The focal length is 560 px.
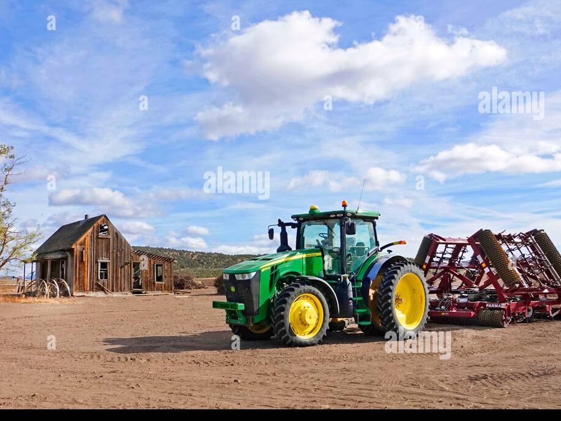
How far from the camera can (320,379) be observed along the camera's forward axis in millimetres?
8376

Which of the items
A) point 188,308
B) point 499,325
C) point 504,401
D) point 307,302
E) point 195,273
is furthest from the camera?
point 195,273

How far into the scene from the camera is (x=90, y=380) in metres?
8.34

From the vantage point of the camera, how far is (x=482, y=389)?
25.4 feet

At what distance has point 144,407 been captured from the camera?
6561mm

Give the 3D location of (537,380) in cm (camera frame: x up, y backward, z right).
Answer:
(-243, -832, 365)

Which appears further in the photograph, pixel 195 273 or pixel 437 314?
pixel 195 273

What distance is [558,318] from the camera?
53.9 ft

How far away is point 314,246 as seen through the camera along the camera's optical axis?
40.5 feet

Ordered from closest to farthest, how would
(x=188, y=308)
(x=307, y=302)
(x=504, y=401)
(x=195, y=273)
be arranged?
1. (x=504, y=401)
2. (x=307, y=302)
3. (x=188, y=308)
4. (x=195, y=273)

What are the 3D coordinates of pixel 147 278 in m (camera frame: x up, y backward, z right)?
(-4.75, -38.81, -9.31)

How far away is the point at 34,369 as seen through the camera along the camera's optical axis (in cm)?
931

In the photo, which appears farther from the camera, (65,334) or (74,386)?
(65,334)

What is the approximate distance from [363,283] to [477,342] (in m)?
2.71

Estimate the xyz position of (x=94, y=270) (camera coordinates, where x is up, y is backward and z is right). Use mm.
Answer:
(-3762, -34610, -11726)

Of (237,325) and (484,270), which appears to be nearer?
(237,325)

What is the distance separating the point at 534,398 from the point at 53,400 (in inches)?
237

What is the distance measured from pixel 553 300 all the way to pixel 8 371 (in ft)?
45.0

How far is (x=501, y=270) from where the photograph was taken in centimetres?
1481

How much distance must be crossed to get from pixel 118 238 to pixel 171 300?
8.40m

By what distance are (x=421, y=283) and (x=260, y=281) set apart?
4.05 meters

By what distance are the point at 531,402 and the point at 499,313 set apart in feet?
25.3
